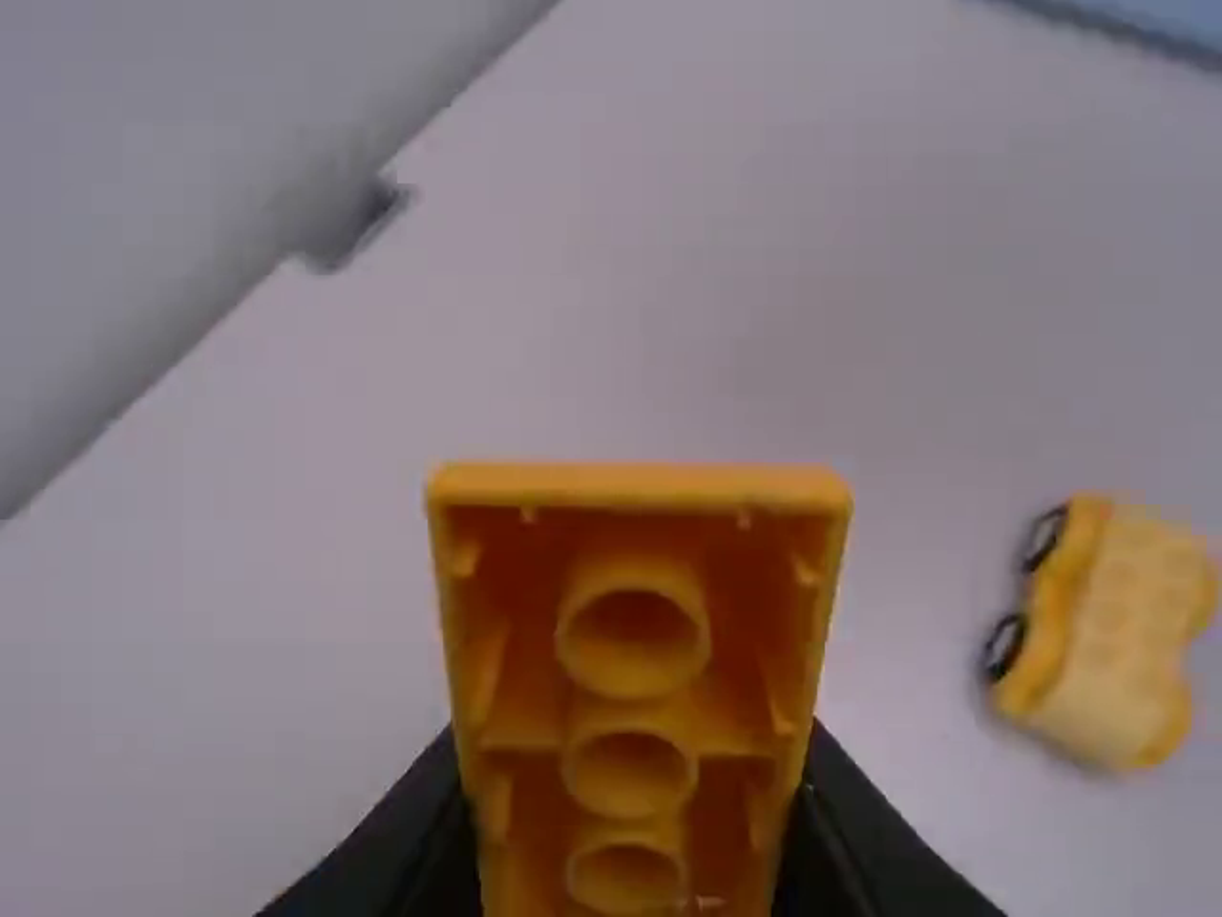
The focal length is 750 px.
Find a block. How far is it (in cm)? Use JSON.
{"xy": [631, 726], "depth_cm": 6.6}
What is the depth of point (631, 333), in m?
0.357
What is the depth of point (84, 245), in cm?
31.6
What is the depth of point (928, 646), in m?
0.290
